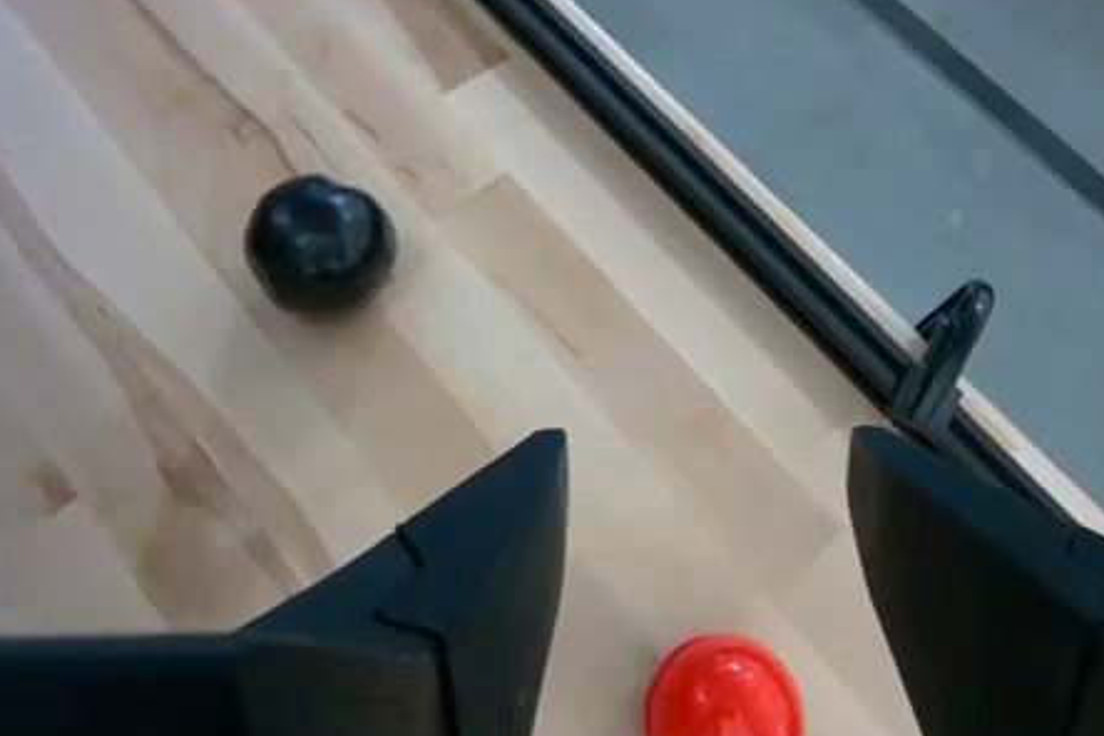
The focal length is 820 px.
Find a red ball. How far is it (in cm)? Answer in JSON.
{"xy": [722, 709], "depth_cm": 27.1}
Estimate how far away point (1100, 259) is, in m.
1.505
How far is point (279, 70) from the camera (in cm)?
39.6
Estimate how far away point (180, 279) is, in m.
0.347
